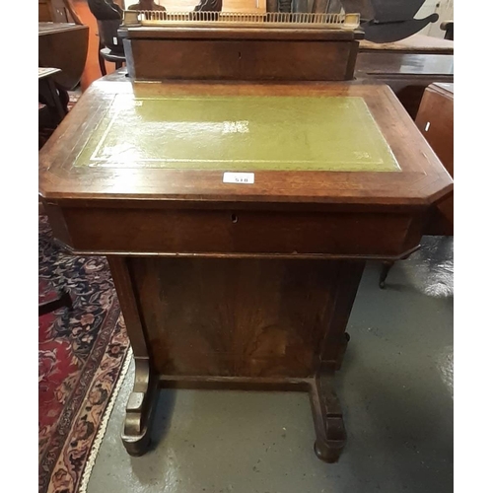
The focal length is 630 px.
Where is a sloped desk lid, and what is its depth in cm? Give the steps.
Position in the image: (241, 140)
Opposite edges: (48, 143), (433, 152)
Size in pixels = sqrt((433 - 48)^2 + (152 - 143)^2) = 385 px
True size: about 52.4 cm
Distance from the camera = focal length * true size / size in pixels = 630 * 52.4 / 385 = 85.7 cm
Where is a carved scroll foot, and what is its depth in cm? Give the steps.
Position in the image: (140, 410)
Opposite edges: (134, 456), (146, 358)
Size in pixels = sqrt((146 - 134)^2 + (456 - 358)^2) = 99 px
True size: about 18.1 cm
Distance from the camera = focal length * true size / size in pixels = 630 * 18.1 / 99 = 115.2 cm
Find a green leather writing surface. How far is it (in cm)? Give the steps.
Position in the image: (241, 135)
Opposite edges: (93, 135), (383, 138)
Size in pixels = sqrt((383 - 93)^2 + (138 - 135)^2) = 290 px
True size: about 40.7 cm
Distance from the camera = focal length * true size / size in pixels = 630 * 40.7 / 290 = 88.4 cm
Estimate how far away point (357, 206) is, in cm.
78.0
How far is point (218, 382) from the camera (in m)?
1.269
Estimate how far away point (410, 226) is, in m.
0.807
